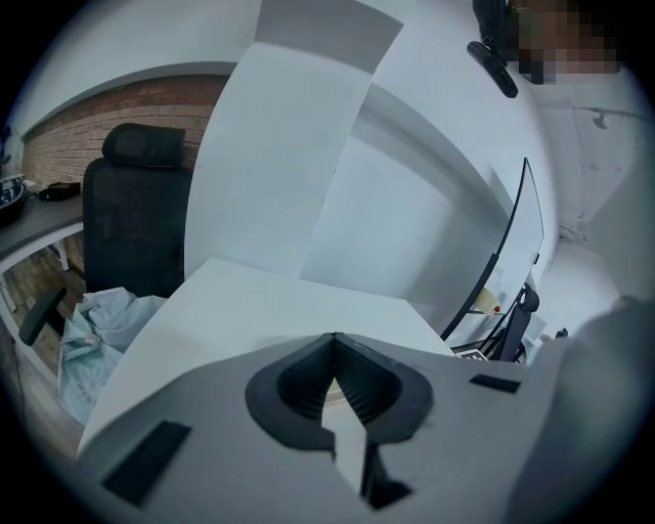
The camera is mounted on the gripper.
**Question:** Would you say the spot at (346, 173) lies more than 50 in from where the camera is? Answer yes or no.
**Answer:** no

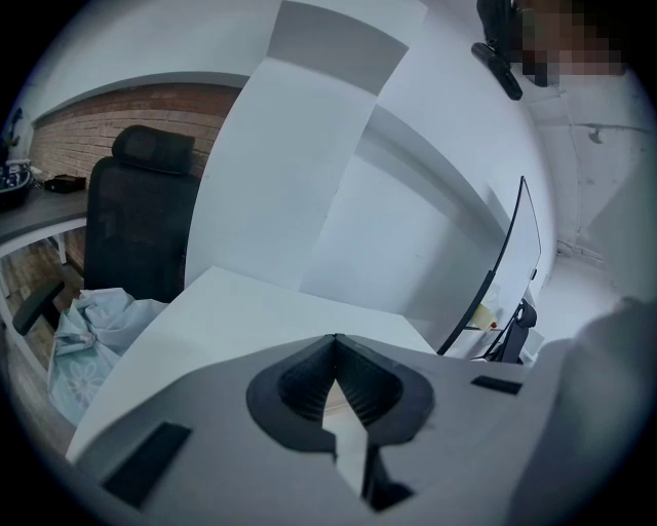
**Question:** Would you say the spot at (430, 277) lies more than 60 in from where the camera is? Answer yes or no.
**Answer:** no

